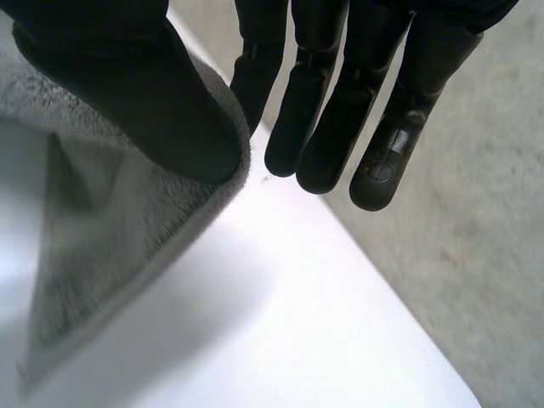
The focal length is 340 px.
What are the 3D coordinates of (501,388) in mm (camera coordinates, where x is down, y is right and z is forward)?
(302, 376, 536)

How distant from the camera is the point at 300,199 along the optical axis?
572 millimetres

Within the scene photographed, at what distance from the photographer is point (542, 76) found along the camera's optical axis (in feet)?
1.544

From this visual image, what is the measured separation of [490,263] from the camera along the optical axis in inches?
20.63

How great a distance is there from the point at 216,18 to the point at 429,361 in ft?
2.458

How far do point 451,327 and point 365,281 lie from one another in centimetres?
17.0

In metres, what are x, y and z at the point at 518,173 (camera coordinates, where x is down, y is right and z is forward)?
(-0.041, 0.373, 0.496)

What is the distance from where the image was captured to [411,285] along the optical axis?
581mm

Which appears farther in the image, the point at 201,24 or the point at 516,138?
the point at 201,24

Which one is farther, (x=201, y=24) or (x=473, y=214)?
(x=201, y=24)

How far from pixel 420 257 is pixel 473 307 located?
0.112 metres

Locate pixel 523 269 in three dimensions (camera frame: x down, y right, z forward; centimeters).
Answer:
(10.5, 38.8, 50.6)

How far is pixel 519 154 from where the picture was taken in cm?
49.2

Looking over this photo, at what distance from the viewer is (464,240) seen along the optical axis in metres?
0.537

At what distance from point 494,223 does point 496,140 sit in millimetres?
127

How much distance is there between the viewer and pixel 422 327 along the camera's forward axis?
0.579m

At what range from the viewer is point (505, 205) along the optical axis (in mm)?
507

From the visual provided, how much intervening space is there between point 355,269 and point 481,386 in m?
0.284

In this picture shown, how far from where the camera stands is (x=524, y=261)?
505mm

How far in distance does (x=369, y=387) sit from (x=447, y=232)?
28.1 centimetres
